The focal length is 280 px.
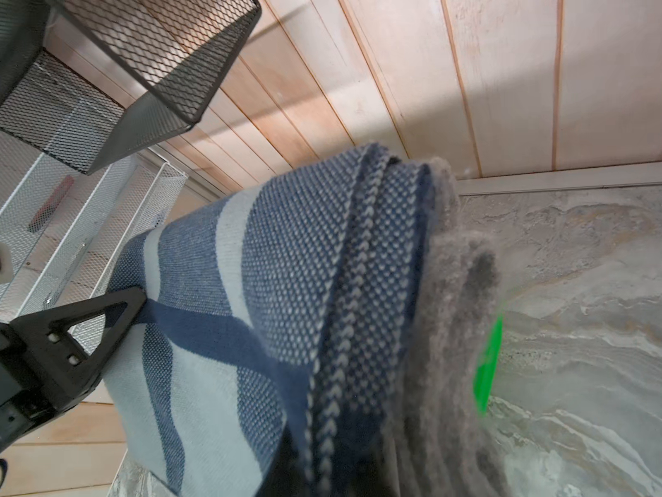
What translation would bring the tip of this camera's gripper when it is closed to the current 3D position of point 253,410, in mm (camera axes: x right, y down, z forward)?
(-40, 27, 47)

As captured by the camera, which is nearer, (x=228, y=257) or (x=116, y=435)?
(x=228, y=257)

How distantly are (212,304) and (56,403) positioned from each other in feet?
0.425

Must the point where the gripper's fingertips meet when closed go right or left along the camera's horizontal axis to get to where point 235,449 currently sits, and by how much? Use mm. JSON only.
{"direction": "left", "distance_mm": 55}

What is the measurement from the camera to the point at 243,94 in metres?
0.388

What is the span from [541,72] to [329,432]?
29.8 cm

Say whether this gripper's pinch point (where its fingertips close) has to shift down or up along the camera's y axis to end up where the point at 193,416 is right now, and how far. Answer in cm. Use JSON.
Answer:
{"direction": "down", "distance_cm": 5.4}

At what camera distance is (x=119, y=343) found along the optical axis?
225 mm

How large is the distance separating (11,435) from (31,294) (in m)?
0.365

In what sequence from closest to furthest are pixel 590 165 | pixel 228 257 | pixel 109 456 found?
pixel 228 257 < pixel 590 165 < pixel 109 456

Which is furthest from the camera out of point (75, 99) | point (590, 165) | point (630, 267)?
point (75, 99)

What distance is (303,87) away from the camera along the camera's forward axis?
1.120ft

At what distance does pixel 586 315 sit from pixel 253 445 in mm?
265

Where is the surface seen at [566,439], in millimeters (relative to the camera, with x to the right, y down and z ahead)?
(174, 132, 207)

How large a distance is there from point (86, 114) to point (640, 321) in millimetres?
634

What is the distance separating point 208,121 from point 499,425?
520mm

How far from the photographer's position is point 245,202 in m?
0.136

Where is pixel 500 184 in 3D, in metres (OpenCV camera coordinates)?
(0.189, -0.067, 0.310)

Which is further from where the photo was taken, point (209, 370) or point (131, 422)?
point (131, 422)

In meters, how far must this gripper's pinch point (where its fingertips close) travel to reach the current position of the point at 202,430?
0.133

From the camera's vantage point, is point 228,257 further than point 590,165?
No

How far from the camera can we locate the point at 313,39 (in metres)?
0.281

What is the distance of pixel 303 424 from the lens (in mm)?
68

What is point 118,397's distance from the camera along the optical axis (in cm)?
23.9

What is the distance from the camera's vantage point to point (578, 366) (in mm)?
217

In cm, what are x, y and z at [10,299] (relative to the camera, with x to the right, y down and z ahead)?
(-47.7, 7.0, 41.3)

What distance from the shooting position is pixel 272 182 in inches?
4.81
